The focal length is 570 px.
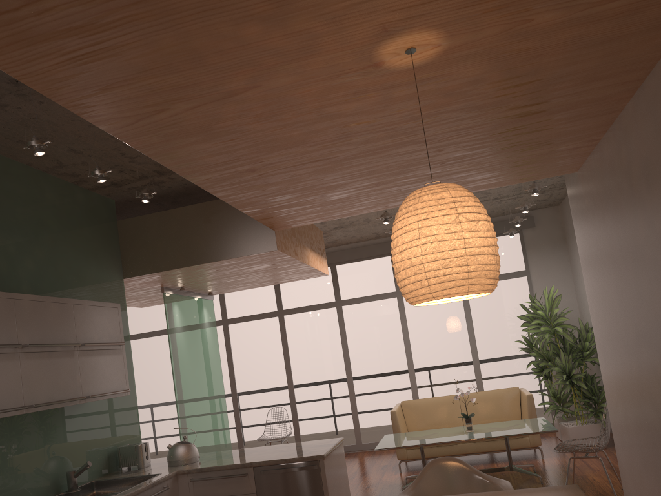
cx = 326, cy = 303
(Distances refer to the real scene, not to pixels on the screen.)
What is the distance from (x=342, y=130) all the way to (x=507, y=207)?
5.98 m

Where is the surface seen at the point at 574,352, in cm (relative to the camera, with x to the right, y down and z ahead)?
(329, 66, 757)

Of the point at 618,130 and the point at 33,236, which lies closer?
the point at 618,130

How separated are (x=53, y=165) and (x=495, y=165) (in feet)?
11.1

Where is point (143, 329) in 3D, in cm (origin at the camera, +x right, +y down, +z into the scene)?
(-329, 47, 1026)

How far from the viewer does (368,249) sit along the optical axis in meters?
9.39

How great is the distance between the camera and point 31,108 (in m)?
3.55

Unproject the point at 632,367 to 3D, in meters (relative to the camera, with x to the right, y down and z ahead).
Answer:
(2.14, 0.45, 3.99)

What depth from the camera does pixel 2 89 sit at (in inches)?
129

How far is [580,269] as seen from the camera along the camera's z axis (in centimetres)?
812

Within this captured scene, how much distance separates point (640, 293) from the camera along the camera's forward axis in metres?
3.57

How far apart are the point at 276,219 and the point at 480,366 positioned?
5.34m

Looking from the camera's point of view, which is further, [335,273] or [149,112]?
[335,273]

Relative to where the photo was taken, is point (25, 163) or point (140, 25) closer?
point (140, 25)

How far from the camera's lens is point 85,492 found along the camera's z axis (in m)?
4.41

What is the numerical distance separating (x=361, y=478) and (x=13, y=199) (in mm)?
5146

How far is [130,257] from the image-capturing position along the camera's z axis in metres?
5.46

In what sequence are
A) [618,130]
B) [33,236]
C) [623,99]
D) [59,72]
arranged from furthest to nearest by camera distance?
1. [33,236]
2. [618,130]
3. [623,99]
4. [59,72]

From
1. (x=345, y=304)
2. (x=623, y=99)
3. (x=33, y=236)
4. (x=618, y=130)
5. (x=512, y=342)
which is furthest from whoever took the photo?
(x=345, y=304)

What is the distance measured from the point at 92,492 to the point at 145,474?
44 centimetres

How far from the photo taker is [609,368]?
4.63 m

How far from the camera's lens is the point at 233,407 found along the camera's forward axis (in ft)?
32.1

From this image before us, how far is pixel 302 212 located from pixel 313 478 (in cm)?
208
